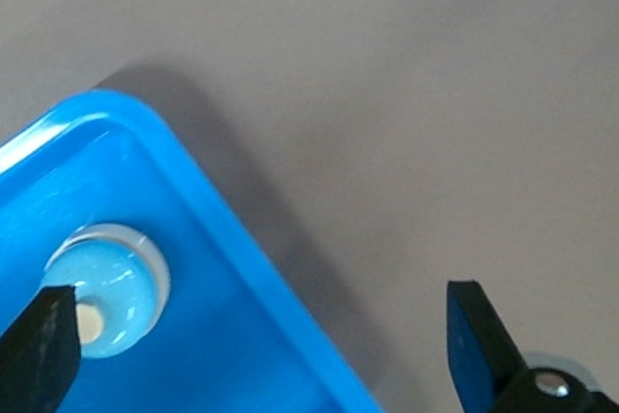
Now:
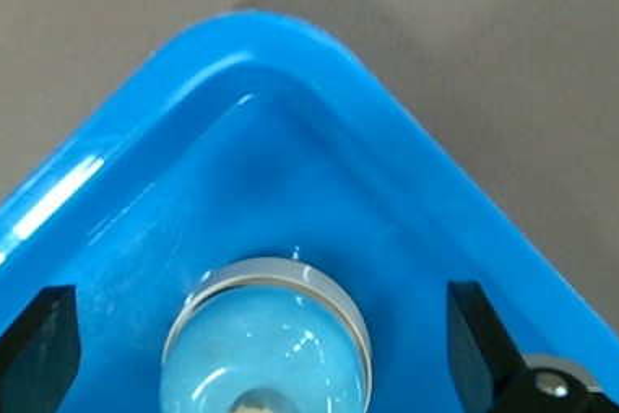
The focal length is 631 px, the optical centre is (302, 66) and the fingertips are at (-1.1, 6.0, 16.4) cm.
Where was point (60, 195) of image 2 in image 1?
out of view
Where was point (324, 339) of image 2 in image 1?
[135, 274]
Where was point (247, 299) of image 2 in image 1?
[97, 247]
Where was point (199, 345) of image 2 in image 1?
[64, 268]
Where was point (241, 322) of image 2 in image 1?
[90, 259]
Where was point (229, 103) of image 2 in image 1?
[98, 133]
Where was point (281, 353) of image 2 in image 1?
[109, 280]
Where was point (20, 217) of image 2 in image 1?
out of view
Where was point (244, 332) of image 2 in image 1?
[91, 264]
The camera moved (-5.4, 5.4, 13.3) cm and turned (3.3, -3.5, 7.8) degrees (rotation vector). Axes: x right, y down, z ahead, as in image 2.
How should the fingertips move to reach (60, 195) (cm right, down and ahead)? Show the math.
Same point in image 1: out of view, so can't triangulate
Depth ≈ 16.7 cm
Right of the camera = (x - centre x) * depth / focal length = (60 - 302) * 16.7 / 631 = -6.4 cm
Down from the camera = (y - centre y) * depth / focal length = (195 - 66) * 16.7 / 631 = 3.4 cm
From the fingertips = (right, down, depth) - fingertips = (-6.4, 3.4, 16.7) - (-1.1, 6.0, 16.4) = (-5.3, -2.6, 0.3) cm
Between the fingers? no
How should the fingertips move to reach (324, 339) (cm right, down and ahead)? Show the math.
Same point in image 1: (135, 274)
Lens distortion: small
Without the rotation = (135, 274) rotated by (-3.3, 3.5, -7.8) degrees = (205, 331)
Disparity in x = 205 - 324 = -119 px
Pixels from centre = 205 - 302 = -97 px
Depth = (focal length * move right - pixels from centre * move ahead) / disparity = (631 * (-5.4) - (-97) * 13.3) / (-119) = (-3407.4 - (-1290.1)) / (-119) = -2117.3 / (-119) = 17.8 cm
Right of the camera = (x - centre x) * depth / focal length = (324 - 302) * 17.8 / 631 = 0.6 cm
Down from the camera = (y - centre y) * depth / focal length = (339 - 66) * 17.8 / 631 = 7.7 cm
From the fingertips = (right, down, depth) - fingertips = (0.6, 7.7, 17.8) - (-1.1, 6.0, 16.4) = (1.7, 1.7, 1.4) cm
Between the fingers? no
